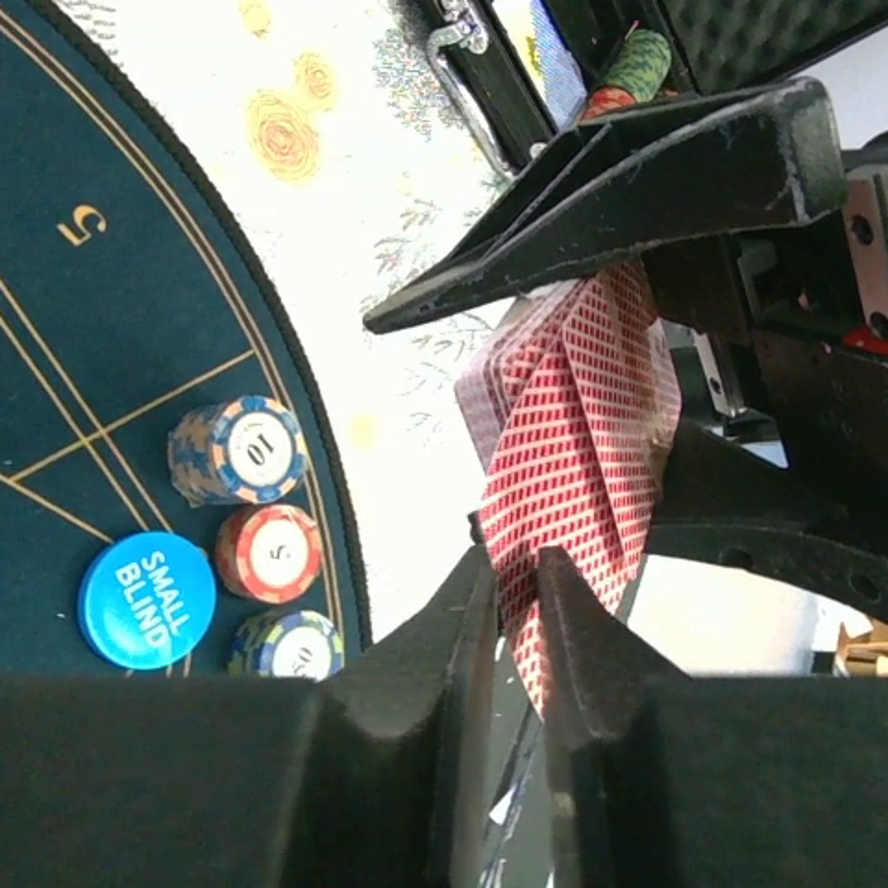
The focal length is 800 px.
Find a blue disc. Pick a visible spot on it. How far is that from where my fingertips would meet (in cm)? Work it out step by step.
Where the fingertips would meet: pixel (519, 553), depth ≈ 14.9 cm
Blue disc: pixel (148, 587), depth ≈ 28.9 cm
Forward = object depth - fingertip depth = 28.9 - 14.9 = 14.0 cm
Right of the fingertips ≈ -13.7 cm
Down from the fingertips ≈ 3.0 cm
Straight-line distance = √(forward² + right² + down²) = √(14.0² + (-13.7)² + 3.0²) = 19.8 cm
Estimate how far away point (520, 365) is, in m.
0.15
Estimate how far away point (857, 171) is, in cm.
14.8
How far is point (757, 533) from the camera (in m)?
0.19
